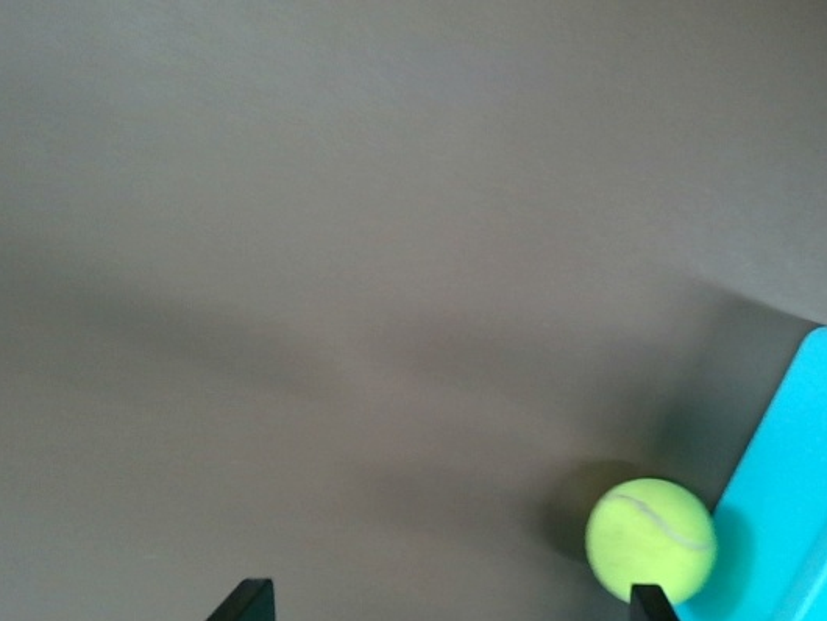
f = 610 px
Operator: Is the claim 'the yellow-green tennis ball is not on the right side of the photo' correct?
(A) no
(B) yes
Robot: (A) no
Operator: Should a hand pushing the yellow-green tennis ball toward the gripper rest on its right side, camera's view?
(A) no
(B) yes
Robot: (B) yes
